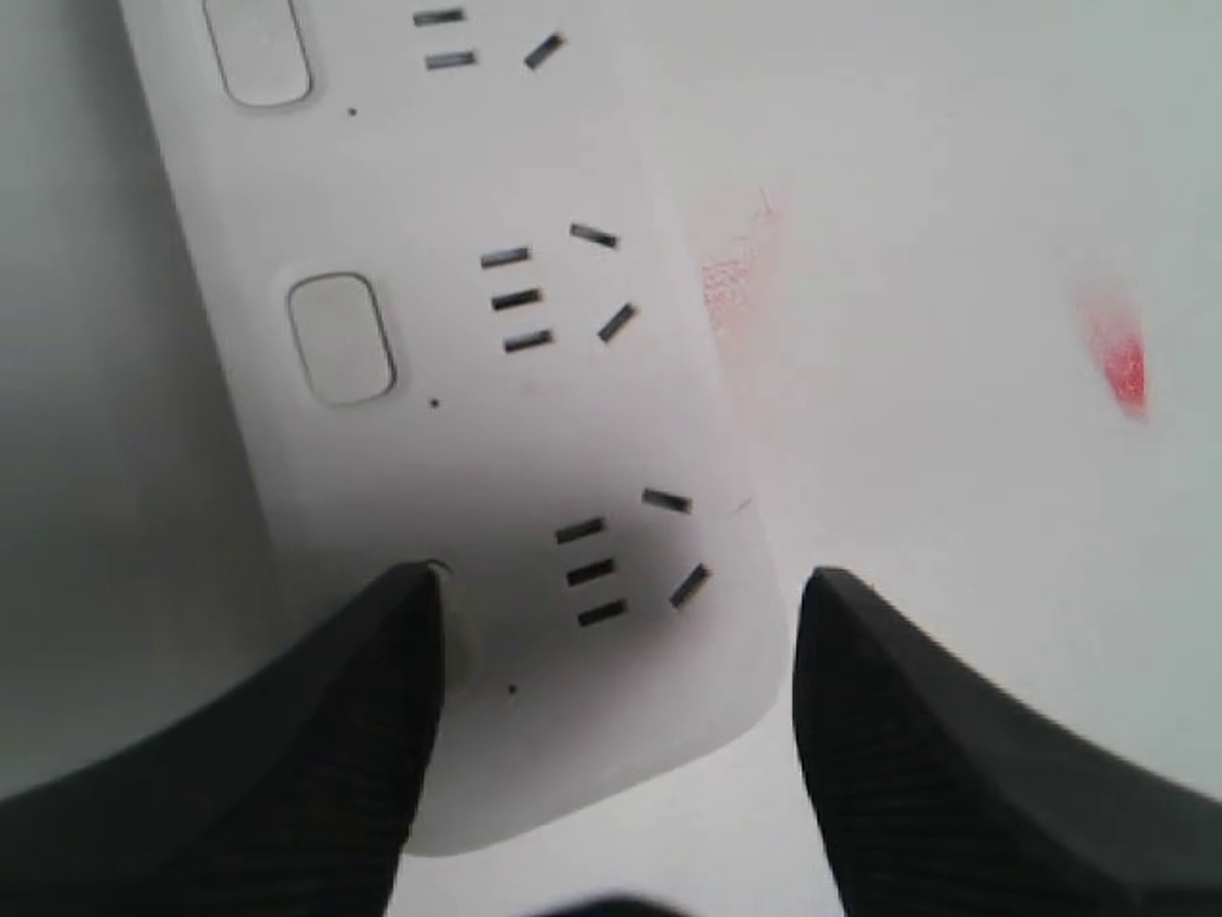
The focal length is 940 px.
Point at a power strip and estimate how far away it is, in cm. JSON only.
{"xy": [447, 277], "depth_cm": 13.3}
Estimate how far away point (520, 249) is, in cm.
13.6
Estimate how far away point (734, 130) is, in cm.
18.5
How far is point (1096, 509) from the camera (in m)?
0.21
